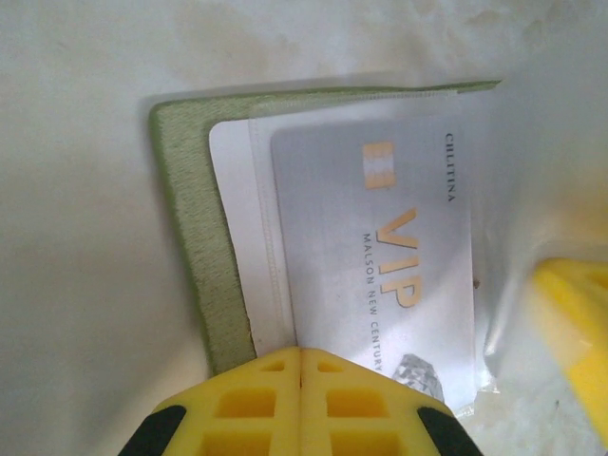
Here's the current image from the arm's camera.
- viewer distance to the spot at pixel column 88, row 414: 71 mm
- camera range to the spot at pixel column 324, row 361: 82 mm
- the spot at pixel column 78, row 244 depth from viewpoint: 70 mm
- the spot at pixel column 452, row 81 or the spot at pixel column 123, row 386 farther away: the spot at pixel column 452, row 81
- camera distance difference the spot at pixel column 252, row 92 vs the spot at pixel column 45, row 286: 22 mm
